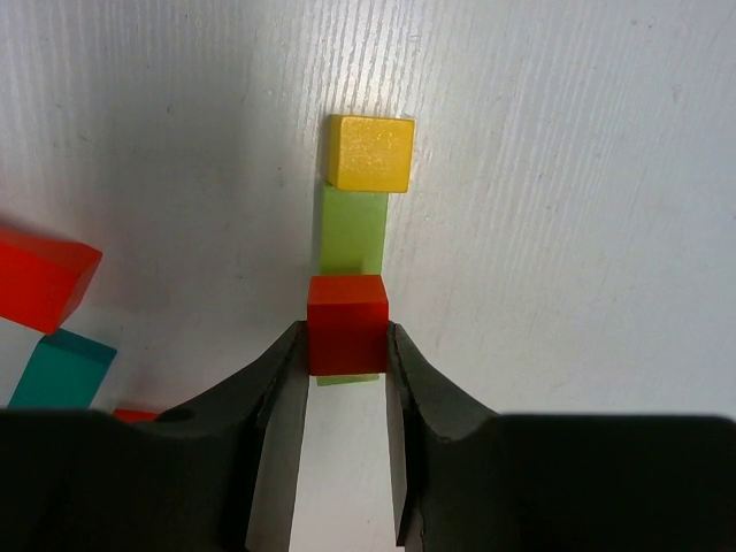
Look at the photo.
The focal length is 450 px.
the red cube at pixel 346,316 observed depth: 0.145 meters
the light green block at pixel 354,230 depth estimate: 0.169 meters
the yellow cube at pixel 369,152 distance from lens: 0.149 meters
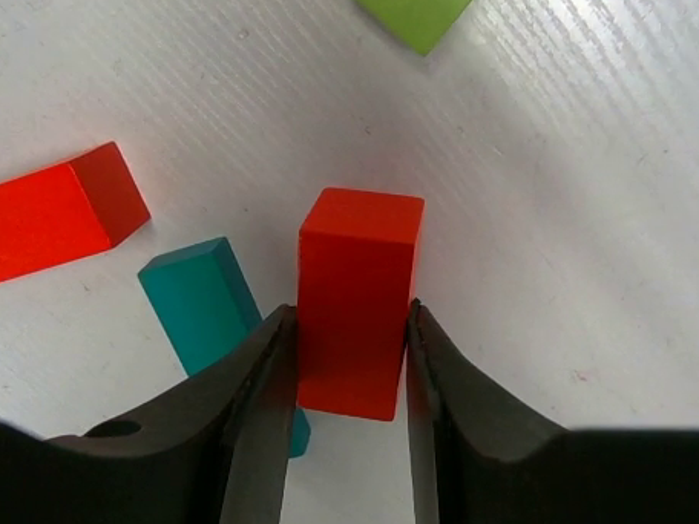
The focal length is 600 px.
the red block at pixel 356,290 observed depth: 0.129 meters
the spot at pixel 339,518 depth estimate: 0.224 meters
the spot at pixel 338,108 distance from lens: 0.163 meters
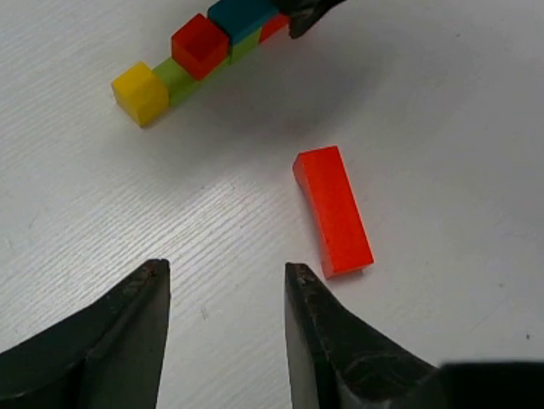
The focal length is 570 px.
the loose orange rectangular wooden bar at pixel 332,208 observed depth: 0.340 meters
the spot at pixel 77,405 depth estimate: 0.073 meters
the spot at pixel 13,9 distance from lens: 0.373 meters
